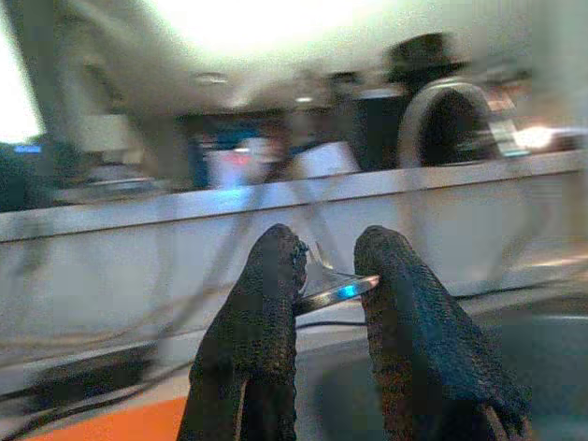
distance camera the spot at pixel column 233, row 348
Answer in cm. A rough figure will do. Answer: About 6 cm.
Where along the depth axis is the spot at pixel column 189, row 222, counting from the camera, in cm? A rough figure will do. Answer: Looks like 53 cm.
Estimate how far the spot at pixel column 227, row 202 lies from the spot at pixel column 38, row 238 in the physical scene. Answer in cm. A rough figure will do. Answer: Best guess: 25 cm.
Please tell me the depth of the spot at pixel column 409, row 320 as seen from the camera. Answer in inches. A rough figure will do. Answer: Roughly 3 in from the viewpoint.
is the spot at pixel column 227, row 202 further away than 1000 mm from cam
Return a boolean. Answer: false
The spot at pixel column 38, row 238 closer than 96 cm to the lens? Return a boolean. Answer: true
